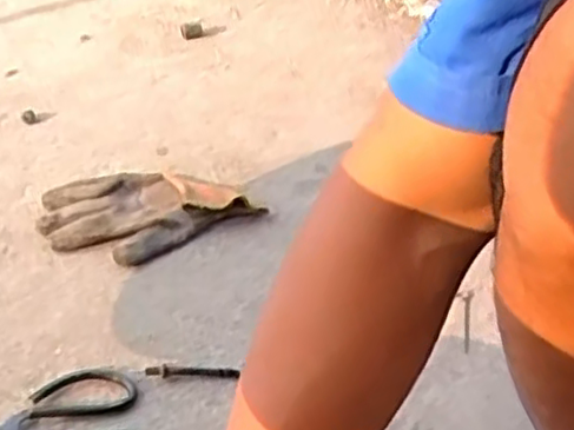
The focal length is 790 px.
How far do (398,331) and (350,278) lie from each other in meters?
0.04

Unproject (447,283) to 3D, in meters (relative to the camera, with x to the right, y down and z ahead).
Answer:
(0.083, 0.036, 0.414)

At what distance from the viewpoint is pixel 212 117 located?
1.09 meters

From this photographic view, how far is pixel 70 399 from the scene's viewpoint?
707 millimetres

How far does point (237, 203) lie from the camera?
35.83 inches

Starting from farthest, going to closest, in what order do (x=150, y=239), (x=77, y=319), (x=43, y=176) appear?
(x=43, y=176)
(x=150, y=239)
(x=77, y=319)

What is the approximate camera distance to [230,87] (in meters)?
1.15

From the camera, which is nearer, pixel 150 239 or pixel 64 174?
pixel 150 239

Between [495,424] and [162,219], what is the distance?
1.381ft

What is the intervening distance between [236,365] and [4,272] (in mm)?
286

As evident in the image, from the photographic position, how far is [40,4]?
1288 millimetres

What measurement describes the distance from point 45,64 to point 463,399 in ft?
2.63

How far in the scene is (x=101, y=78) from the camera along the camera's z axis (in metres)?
1.20

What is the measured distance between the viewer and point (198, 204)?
0.90m

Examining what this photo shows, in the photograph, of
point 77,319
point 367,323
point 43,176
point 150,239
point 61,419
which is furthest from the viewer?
point 43,176

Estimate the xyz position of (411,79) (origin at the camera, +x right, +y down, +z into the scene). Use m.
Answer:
(0.048, -0.052, 0.305)

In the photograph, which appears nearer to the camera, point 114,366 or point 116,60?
point 114,366

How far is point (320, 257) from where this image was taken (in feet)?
1.28

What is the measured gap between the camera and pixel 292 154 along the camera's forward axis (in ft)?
3.39

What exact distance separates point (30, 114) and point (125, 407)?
0.52 meters

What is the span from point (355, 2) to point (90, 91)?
510 mm

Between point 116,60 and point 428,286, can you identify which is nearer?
point 428,286

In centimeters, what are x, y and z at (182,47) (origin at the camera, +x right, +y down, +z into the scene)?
(-16.4, -26.2, 124.2)
